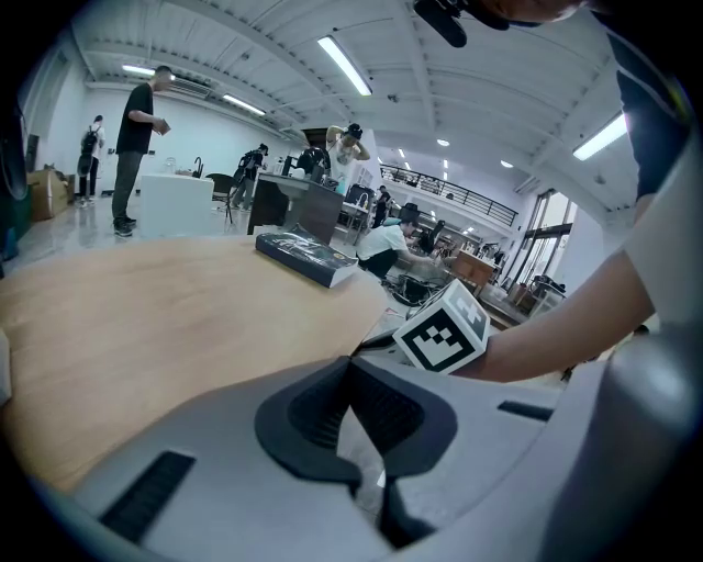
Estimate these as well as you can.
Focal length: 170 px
The point at column 342, row 349 and the railed balcony at column 450, row 200 are 20.4ft apart.
Relative to the camera, the railed balcony at column 450, row 200 sits at a depth of 15.4ft.
Of the two, the point at column 248, row 326 and the point at column 223, row 254, the one nearest the camera is the point at column 248, row 326.
The real-world distance between the point at column 364, row 138 and the point at column 220, row 150 is approximately 12.3ft.
The scene depth at the point at column 305, row 135 is 13.4ft.
